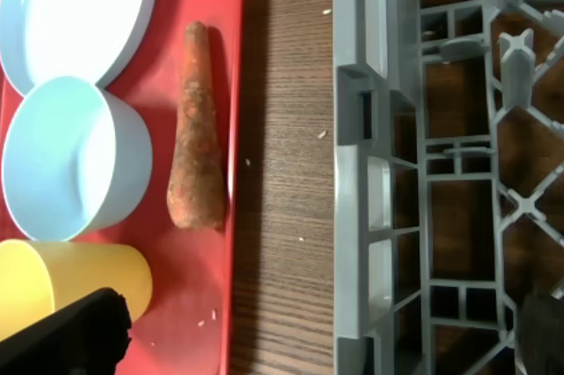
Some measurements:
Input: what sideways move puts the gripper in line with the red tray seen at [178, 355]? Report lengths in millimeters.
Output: left by 98 millimeters
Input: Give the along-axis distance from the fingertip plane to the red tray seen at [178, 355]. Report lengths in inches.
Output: about 5.4 inches
